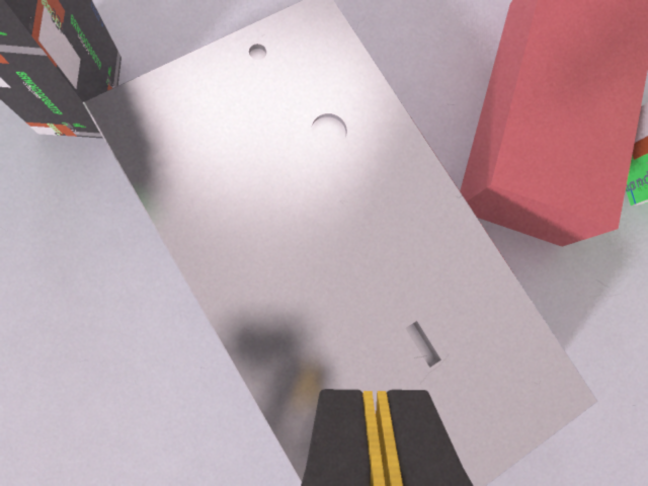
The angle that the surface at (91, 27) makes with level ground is 90°.
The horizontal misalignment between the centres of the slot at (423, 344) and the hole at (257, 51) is 0.13 meters.
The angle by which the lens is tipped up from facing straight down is 13°.
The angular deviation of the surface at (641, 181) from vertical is 0°.
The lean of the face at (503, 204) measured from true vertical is 0°.
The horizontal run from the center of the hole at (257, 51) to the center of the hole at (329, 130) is 0.04 meters.
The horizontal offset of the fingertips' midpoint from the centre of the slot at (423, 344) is 0.04 meters.
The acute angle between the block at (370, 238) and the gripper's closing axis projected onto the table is 58°.
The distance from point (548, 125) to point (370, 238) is 0.09 meters.
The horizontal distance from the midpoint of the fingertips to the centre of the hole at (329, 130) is 0.09 meters.
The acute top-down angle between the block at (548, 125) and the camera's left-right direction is 72°.
